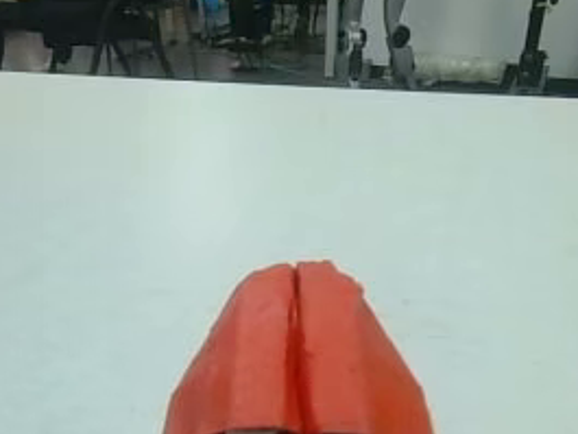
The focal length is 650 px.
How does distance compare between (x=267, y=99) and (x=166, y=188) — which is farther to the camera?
(x=267, y=99)

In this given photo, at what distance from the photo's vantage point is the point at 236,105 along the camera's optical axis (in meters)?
0.655

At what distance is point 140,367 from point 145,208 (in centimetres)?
17.3

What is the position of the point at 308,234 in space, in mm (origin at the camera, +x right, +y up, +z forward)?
(11, -10, 372)

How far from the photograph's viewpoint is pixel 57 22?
2598 millimetres

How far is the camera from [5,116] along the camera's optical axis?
61.9 centimetres

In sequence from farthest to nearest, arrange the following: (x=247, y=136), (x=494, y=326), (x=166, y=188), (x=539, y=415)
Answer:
(x=247, y=136), (x=166, y=188), (x=494, y=326), (x=539, y=415)

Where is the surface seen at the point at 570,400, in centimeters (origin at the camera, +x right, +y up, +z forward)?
(10.4, -6.7, 23.2)

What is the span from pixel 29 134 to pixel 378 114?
0.304m

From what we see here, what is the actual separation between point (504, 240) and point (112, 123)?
37.1 centimetres

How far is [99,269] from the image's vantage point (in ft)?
1.087

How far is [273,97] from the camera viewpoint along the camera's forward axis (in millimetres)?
683

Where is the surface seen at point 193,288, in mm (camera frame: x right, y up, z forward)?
(-46, -35, 313)

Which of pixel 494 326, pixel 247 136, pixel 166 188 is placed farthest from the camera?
pixel 247 136

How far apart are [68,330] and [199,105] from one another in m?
0.411

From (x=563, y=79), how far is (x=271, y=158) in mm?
2675

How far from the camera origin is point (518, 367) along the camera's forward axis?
251mm

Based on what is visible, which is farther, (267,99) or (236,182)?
(267,99)

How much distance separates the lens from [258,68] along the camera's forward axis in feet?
11.714

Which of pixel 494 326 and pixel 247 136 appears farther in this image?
pixel 247 136

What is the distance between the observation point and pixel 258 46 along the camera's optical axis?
373.3 cm

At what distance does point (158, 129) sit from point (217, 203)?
18.7 cm

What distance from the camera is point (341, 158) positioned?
50.4 centimetres
